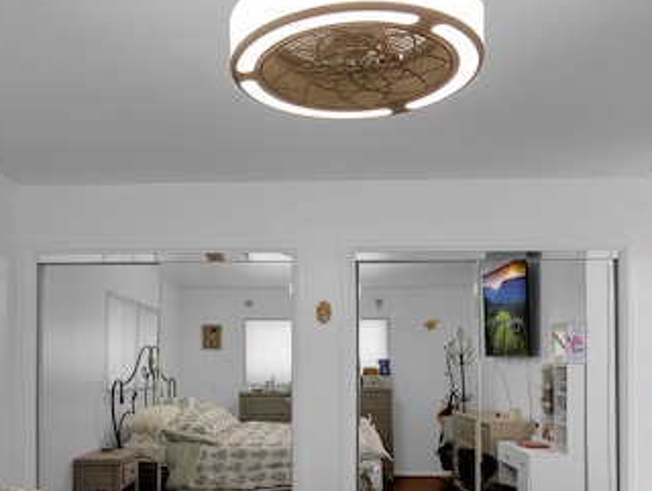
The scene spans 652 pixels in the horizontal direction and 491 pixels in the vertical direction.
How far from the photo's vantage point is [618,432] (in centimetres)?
437

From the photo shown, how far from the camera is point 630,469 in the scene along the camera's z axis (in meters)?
4.28

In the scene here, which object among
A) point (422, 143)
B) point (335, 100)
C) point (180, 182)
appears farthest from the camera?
point (180, 182)

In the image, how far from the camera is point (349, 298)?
4.35 metres

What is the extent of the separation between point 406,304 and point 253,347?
957mm

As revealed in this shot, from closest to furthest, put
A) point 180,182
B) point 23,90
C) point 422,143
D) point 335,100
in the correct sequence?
point 335,100 < point 23,90 < point 422,143 < point 180,182

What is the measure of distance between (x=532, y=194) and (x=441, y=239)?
1.95 ft

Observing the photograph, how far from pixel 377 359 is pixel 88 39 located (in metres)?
2.66

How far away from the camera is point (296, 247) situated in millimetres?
4374

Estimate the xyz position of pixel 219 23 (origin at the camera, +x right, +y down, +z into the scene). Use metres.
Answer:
(-0.34, -0.69, 2.41)

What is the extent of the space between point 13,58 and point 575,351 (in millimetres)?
3408

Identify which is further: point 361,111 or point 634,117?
point 634,117

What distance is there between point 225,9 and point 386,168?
196 centimetres

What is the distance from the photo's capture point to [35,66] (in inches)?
106

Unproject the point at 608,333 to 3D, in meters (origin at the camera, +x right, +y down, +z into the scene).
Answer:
(1.67, 0.53, 4.50)

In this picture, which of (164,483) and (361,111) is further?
(164,483)

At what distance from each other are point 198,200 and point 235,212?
23cm

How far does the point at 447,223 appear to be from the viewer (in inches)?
174

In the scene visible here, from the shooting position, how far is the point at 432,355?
4.53 meters

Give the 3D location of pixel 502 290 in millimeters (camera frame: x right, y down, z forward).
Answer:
(1029, 275, 4441)

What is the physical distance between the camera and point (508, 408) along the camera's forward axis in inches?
175

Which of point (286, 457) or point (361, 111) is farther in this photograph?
point (286, 457)

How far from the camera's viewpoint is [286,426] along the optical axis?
4.36m
